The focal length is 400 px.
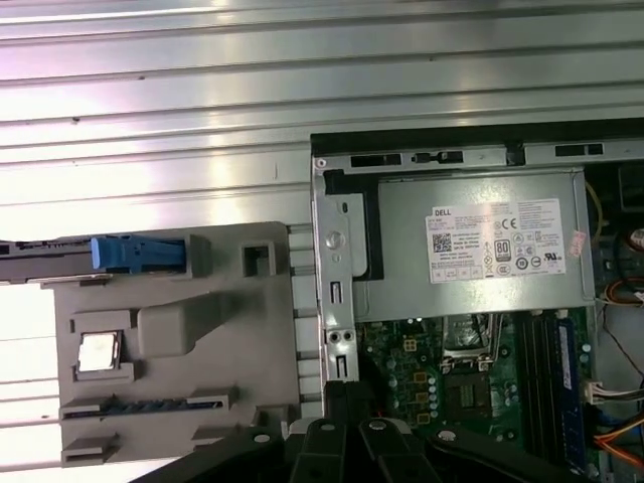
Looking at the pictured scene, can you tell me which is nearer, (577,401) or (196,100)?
(577,401)

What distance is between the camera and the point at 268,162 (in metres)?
0.382

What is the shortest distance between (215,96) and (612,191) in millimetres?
332

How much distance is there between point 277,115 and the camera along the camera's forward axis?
0.384 meters

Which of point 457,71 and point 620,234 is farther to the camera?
point 457,71

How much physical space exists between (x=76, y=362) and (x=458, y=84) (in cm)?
44.6

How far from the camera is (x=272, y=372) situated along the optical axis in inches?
14.42

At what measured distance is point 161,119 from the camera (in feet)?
1.253

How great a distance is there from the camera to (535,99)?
0.391m

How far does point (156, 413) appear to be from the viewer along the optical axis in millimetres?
340

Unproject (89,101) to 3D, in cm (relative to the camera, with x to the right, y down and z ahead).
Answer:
(-22.3, -14.0, 38.1)

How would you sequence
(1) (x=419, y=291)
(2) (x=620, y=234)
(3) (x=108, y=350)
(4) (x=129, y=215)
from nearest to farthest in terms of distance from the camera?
(1) (x=419, y=291)
(2) (x=620, y=234)
(3) (x=108, y=350)
(4) (x=129, y=215)

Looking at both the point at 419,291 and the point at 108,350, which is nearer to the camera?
the point at 419,291

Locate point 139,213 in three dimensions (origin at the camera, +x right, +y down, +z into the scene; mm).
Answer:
(-171, -31, 377)

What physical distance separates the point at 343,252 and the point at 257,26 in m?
0.293

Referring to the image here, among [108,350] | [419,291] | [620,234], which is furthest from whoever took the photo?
[108,350]

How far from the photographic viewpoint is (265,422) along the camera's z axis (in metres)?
0.351

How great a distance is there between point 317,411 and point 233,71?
0.333 metres

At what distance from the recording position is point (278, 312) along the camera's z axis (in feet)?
1.212

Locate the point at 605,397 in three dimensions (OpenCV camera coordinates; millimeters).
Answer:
(241, 128, 333)

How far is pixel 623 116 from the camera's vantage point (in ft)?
1.283

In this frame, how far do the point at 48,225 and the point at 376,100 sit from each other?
0.336m

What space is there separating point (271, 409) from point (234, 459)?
0.279 m
